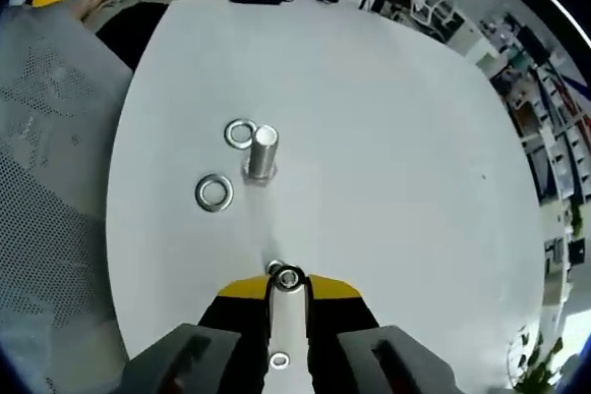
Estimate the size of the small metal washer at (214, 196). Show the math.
Real size: about 3.5 cm
Edge pixels: (214, 174), (214, 211)
Size in pixels = 211 - 174 = 37 px
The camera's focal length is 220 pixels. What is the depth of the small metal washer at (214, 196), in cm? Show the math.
Distance = focal length * real size / size in pixels = 220 * 3.5 / 37 = 20.8 cm
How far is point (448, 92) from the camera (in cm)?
34.8
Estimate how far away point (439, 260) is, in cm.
21.2
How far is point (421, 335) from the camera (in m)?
0.176
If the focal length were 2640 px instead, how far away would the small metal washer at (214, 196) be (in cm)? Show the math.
Distance = focal length * real size / size in pixels = 2640 * 3.5 / 37 = 249.7 cm
